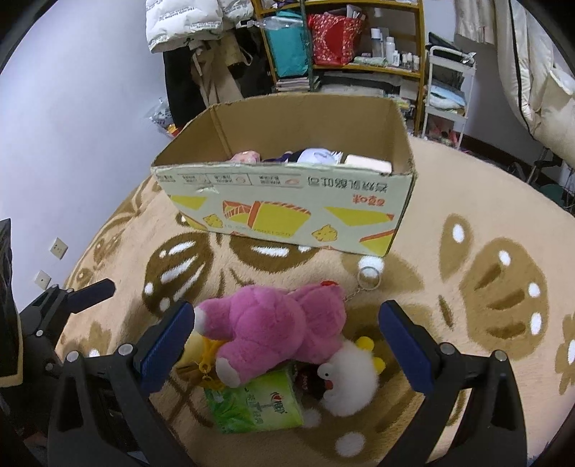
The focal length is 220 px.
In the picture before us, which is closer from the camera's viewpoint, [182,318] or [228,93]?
[182,318]

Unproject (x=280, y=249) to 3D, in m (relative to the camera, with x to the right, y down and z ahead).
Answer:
(-0.006, 0.013, 0.246)

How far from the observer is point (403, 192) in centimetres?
13.8

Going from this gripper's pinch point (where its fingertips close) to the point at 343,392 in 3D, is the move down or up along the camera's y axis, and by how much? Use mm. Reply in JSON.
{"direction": "down", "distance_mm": 74}

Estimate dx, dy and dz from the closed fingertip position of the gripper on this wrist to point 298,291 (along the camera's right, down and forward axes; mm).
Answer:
(8, 3, 34)

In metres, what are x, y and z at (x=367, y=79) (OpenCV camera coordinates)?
(0.362, -0.715, 0.760)

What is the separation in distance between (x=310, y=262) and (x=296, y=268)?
1.6 centimetres

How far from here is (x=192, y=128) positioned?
0.24m

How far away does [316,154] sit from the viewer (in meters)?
0.24

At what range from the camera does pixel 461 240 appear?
0.664ft

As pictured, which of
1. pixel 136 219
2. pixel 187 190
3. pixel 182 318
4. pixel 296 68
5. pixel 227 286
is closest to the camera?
pixel 182 318

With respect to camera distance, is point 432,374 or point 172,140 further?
point 172,140

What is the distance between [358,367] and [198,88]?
116.8 centimetres

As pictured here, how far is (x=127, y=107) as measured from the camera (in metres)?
0.77

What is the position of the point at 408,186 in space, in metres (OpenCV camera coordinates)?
(0.083, -0.035, 0.131)

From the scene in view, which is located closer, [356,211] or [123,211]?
[356,211]

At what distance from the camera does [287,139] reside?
0.937 ft

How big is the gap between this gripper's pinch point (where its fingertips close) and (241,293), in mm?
32

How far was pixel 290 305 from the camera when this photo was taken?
5.36 inches

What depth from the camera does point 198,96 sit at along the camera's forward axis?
852 mm

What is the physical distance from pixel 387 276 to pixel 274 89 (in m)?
1.06

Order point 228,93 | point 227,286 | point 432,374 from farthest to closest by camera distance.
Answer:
1. point 228,93
2. point 227,286
3. point 432,374

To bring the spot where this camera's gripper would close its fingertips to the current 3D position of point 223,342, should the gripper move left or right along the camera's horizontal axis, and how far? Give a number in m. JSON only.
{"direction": "left", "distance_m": 0.047}

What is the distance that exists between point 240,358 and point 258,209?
0.13 m

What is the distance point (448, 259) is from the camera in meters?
0.20

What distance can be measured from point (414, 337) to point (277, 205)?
0.15 meters

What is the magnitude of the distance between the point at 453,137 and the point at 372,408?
123.7 cm
